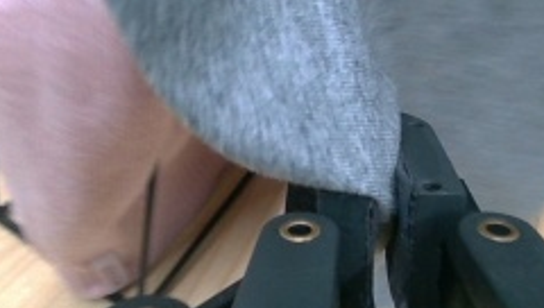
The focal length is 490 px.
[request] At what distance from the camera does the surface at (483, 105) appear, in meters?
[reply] around 0.123m
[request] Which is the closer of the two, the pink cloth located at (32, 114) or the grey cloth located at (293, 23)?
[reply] the grey cloth
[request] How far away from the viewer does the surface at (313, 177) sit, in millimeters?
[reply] around 83mm
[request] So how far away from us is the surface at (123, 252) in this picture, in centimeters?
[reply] around 21.2cm
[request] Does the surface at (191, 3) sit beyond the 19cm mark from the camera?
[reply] no
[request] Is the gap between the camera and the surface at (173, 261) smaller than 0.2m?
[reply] no
